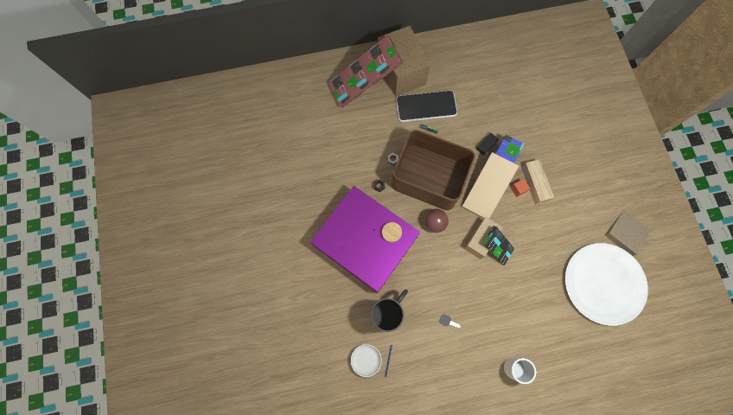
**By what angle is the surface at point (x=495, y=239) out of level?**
43°.

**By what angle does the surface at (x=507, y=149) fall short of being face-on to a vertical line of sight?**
0°.

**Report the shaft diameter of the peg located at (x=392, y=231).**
45 mm.

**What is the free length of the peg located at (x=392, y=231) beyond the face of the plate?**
12 mm.

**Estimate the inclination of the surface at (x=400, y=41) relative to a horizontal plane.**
0°.

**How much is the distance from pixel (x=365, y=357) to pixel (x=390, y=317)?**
103 mm.

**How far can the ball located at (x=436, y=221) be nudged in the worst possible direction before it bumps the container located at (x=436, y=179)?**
13 mm.

